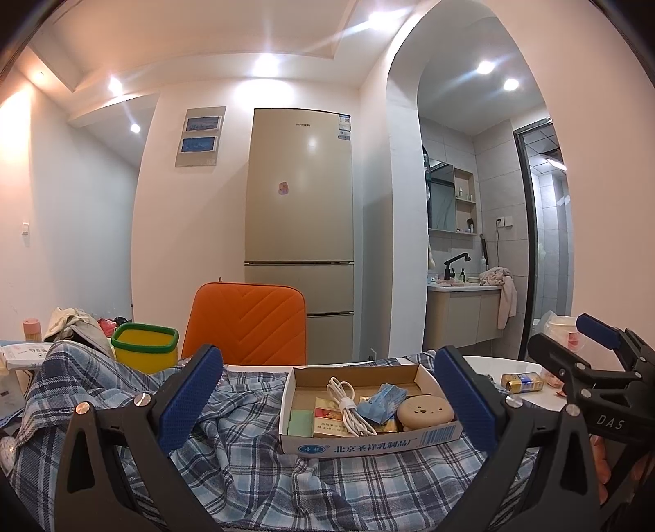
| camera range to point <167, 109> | 1.37m. |
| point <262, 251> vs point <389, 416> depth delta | 0.82m. |
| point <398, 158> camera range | 1.33m. |
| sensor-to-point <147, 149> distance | 1.36m. |
